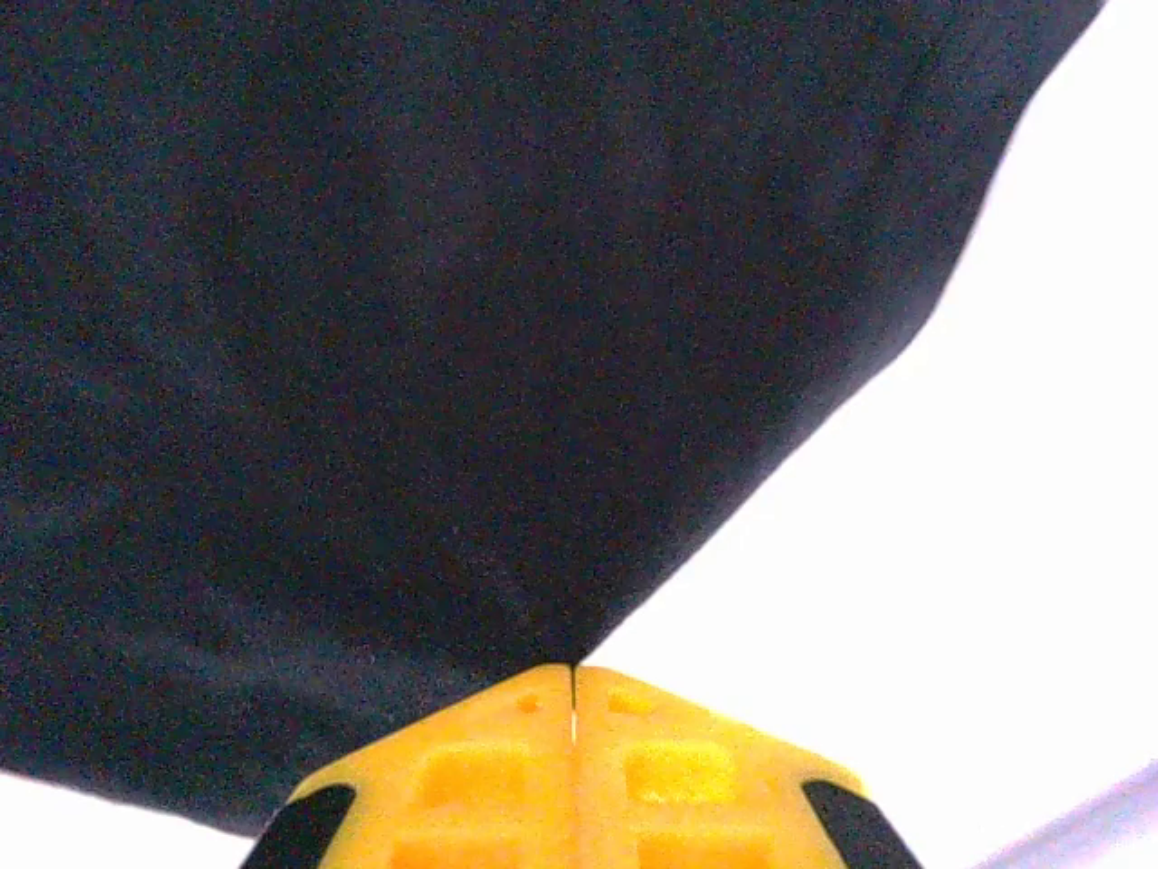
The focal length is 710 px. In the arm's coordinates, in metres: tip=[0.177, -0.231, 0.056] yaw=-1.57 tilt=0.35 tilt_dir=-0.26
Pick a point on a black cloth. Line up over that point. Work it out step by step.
Black cloth: pixel (420, 315)
Going straight down, the gripper lands at: (553, 607)
Offset right in the image: about -0.022 m
Offset up in the image: about 0.053 m
Image right, in the arm's axes = (cos(yaw), sin(yaw)) = (cos(-1.57), sin(-1.57)) = (0.001, -1.000)
Image up, in the arm's axes = (-sin(yaw), cos(yaw)) = (1.000, 0.001)
Move = offset right * image right + offset up * image up = -0.022 * (0.001, -1.000) + 0.053 * (1.000, 0.001) = (0.053, 0.022) m
Target = tip + move = (0.177, -0.231) + (0.053, 0.022) = (0.230, -0.209) m
Distance to move = sqrt(0.053^2 + 0.022^2) = 0.057 m
Lined up already (within 0.02 m)? 0.057 >= 0.02, so no
